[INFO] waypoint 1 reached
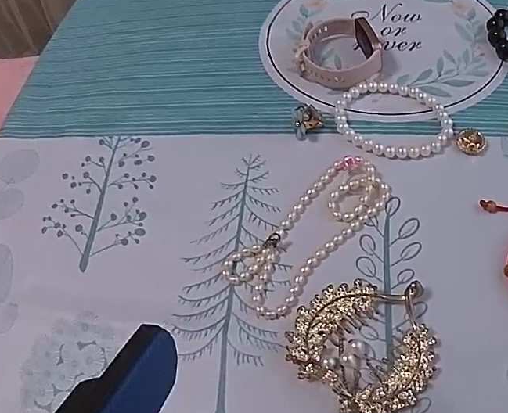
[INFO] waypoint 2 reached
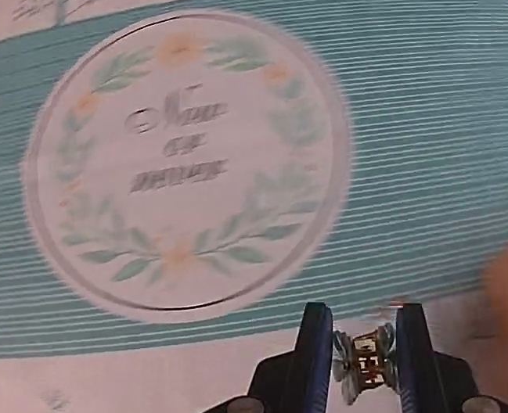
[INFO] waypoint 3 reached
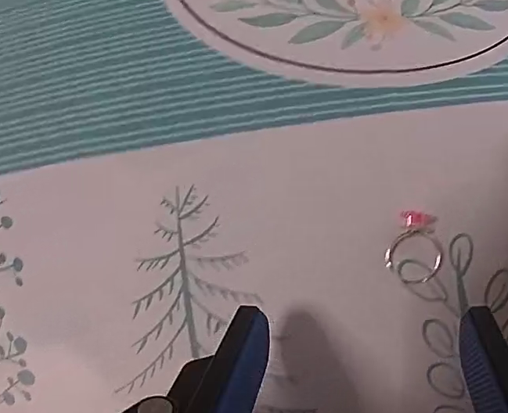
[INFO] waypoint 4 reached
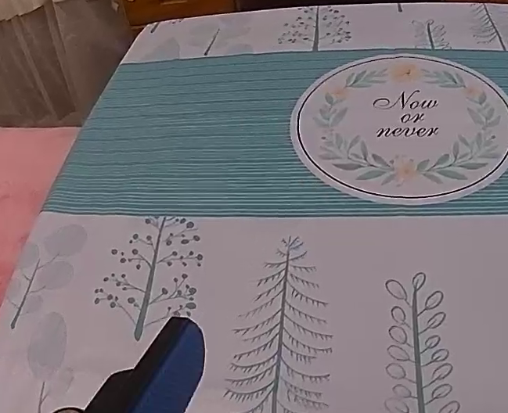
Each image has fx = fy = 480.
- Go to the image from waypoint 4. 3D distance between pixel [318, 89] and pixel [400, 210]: 17cm.
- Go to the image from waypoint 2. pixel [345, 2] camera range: 31cm.
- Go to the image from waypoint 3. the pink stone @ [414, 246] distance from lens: 15cm.
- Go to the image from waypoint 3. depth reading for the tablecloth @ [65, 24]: 20cm.
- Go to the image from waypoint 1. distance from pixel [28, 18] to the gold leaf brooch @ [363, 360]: 139cm.
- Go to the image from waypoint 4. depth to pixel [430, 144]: 38cm.
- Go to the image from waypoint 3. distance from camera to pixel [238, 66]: 18cm.
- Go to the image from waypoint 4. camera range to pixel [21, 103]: 142cm.
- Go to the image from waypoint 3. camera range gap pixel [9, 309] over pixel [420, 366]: 2cm.
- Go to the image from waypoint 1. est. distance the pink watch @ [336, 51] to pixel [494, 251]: 20cm.
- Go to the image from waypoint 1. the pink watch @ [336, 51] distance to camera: 35cm.
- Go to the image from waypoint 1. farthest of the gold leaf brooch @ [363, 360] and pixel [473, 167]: Pixel [473, 167].
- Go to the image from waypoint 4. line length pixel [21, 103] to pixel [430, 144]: 142cm.
